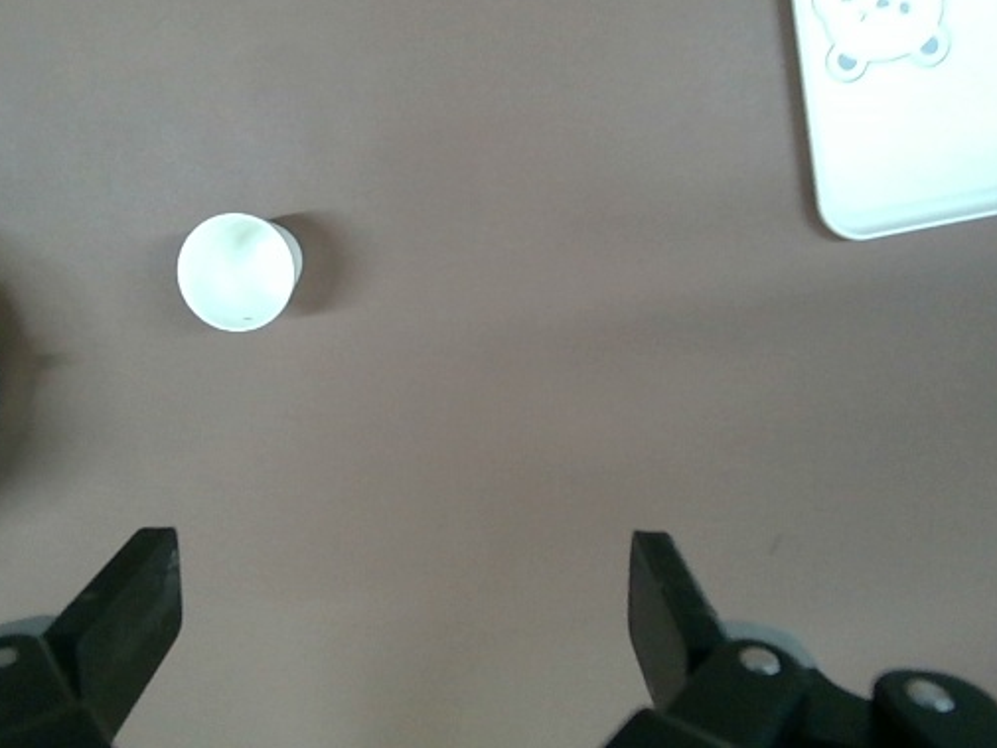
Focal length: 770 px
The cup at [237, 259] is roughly 0.080 metres across.
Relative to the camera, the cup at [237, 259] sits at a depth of 0.516 metres.
